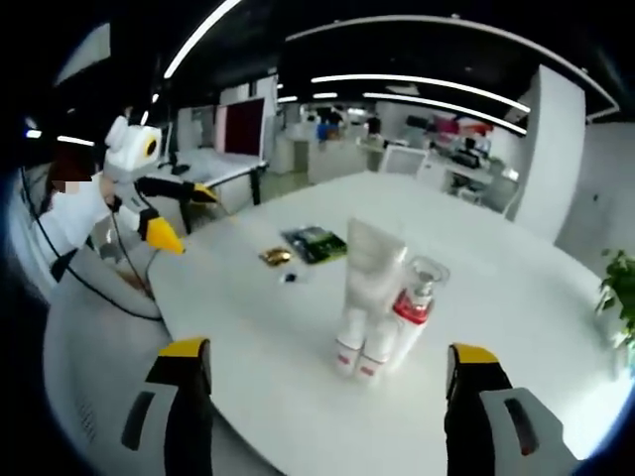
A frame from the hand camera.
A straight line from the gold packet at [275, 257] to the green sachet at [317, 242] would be 4.3 inches long.
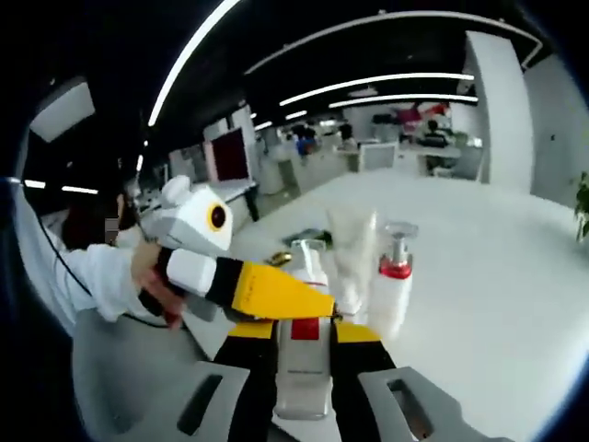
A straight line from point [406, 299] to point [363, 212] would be 4.7 inches long.
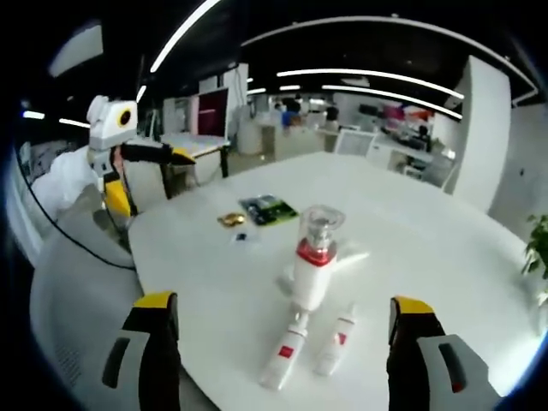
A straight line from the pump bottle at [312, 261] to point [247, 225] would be 11.0 inches long.
